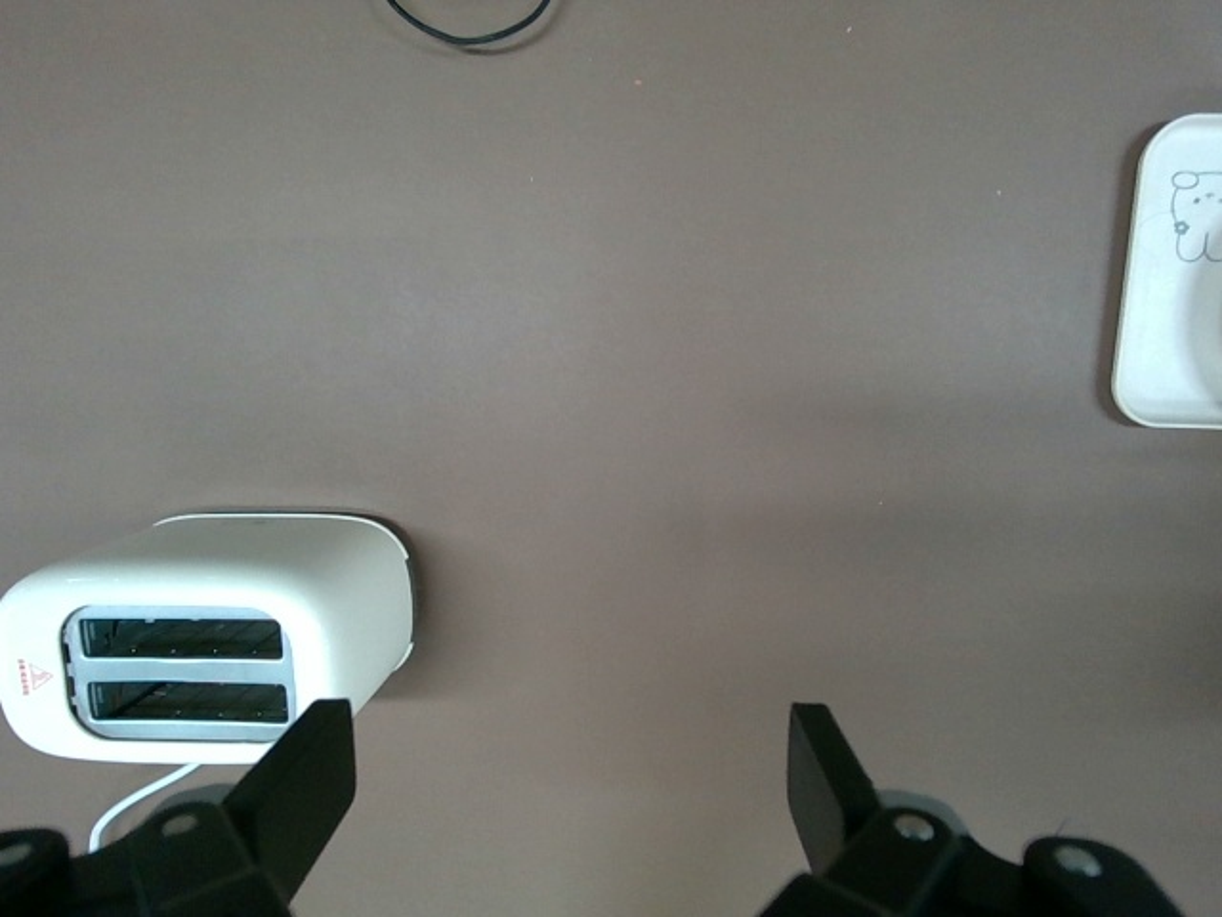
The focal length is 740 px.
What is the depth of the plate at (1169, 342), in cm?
53.3
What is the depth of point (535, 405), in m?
0.58
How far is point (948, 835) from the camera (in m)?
0.10
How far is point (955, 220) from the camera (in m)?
0.55
